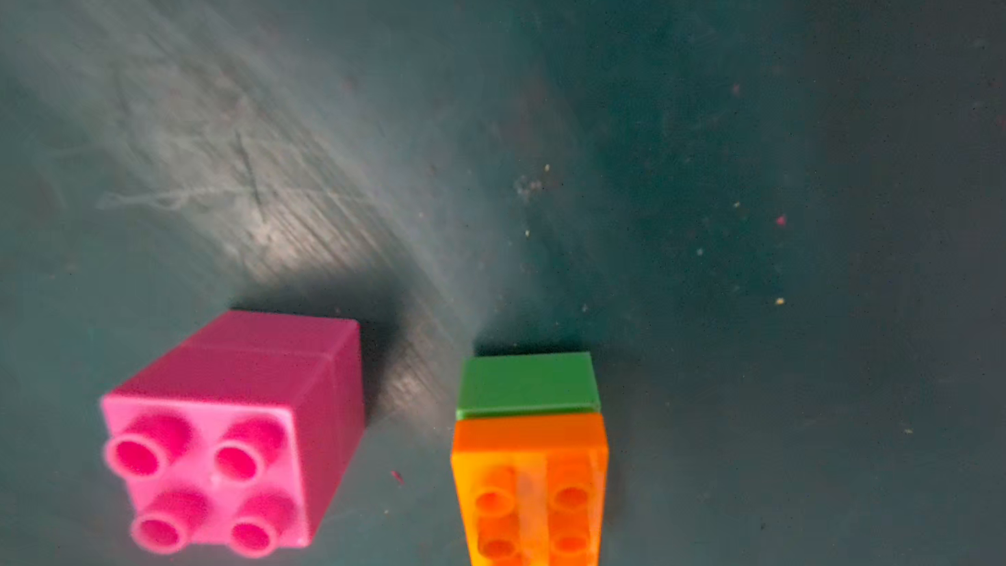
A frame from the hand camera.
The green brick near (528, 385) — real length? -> About 3.3 cm.
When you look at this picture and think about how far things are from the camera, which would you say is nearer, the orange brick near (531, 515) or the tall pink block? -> The tall pink block.
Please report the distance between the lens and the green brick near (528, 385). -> About 11.1 cm.
